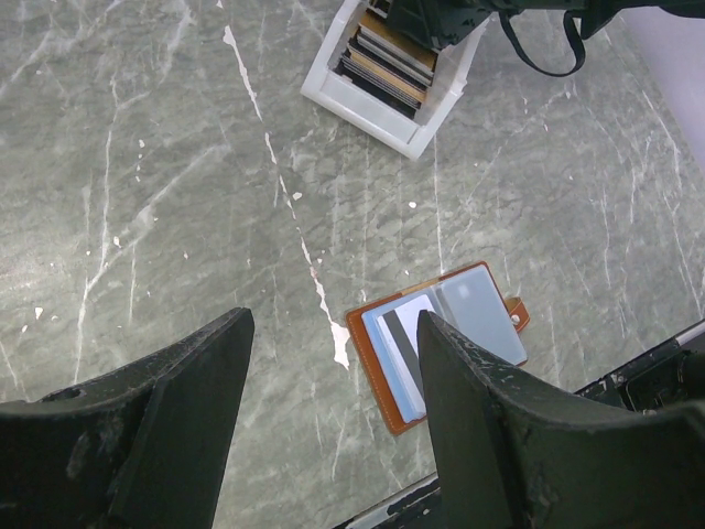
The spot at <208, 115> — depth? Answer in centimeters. Its depth is about 36.5 cm.
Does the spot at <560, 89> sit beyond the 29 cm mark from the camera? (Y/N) Y
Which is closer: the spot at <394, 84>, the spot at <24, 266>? It looks like the spot at <24, 266> is nearer.
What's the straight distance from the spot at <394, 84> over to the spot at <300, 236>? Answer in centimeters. That's roughly 18.0 cm.
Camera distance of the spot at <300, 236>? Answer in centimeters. It's roughly 36.4 cm from the lens.
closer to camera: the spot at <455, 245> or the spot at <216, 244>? The spot at <216, 244> is nearer the lens.
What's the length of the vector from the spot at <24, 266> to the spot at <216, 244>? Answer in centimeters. It's about 12.7 cm.
